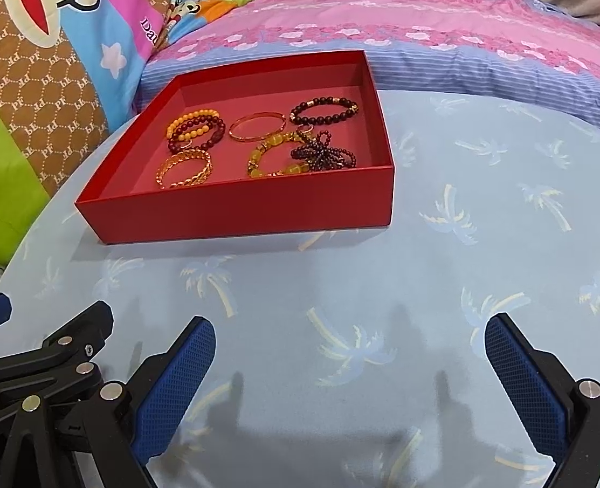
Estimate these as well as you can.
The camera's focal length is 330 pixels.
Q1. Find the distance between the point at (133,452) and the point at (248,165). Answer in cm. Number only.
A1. 26.5

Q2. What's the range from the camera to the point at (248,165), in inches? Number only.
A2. 11.5

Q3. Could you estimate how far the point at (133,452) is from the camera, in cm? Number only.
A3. 5.2

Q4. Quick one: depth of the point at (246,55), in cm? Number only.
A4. 41.9

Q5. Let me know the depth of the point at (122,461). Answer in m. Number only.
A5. 0.048

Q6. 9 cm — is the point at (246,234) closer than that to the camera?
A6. No.

